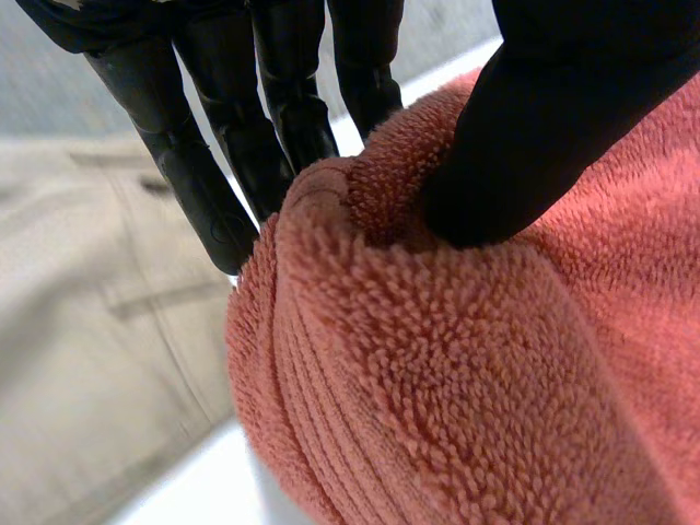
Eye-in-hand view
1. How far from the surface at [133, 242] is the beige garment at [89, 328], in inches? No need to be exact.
2 inches
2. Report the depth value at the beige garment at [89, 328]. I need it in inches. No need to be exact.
7 inches
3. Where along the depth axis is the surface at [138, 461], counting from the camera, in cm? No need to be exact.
15 centimeters
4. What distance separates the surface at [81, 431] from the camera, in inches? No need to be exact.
6 inches
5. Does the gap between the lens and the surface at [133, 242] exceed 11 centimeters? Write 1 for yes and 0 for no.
1
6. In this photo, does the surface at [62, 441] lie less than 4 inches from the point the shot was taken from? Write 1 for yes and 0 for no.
0
